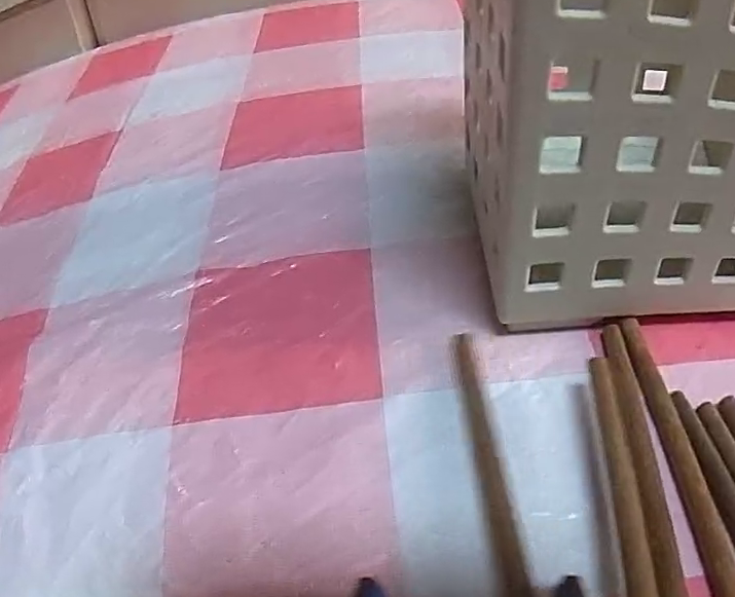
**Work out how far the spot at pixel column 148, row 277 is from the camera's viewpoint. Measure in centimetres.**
Approximately 20.2 centimetres.

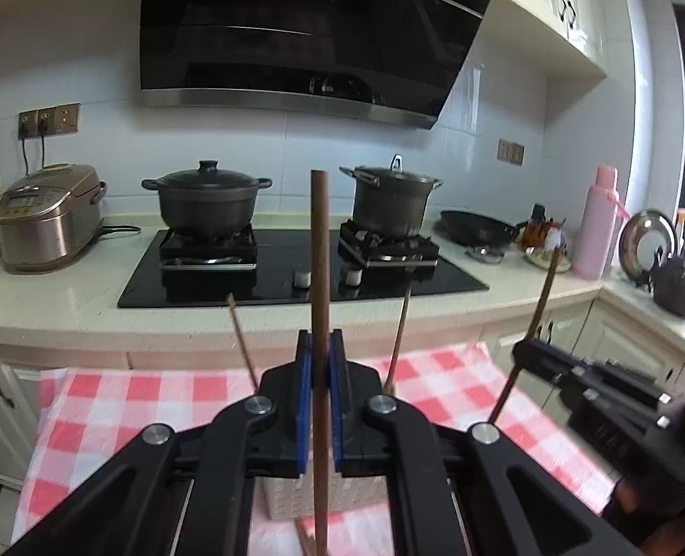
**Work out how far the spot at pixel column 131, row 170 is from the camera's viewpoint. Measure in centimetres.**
Approximately 81.6 centimetres.

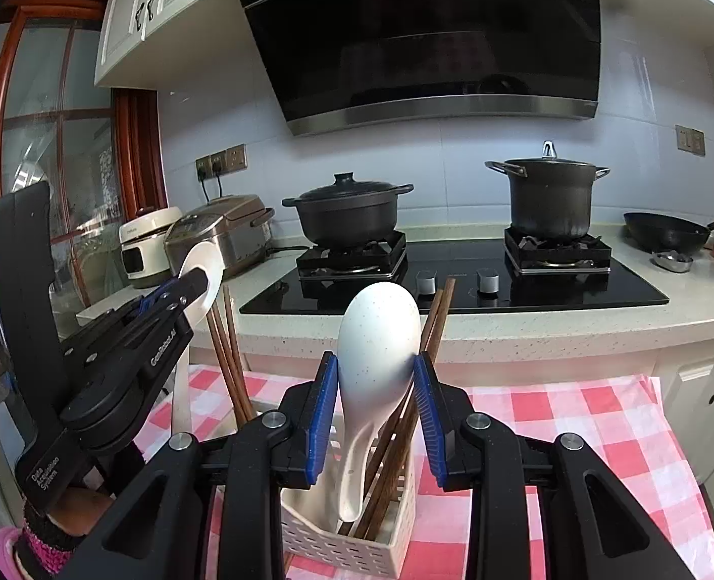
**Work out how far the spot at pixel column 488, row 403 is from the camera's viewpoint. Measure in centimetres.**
Approximately 38.3 centimetres.

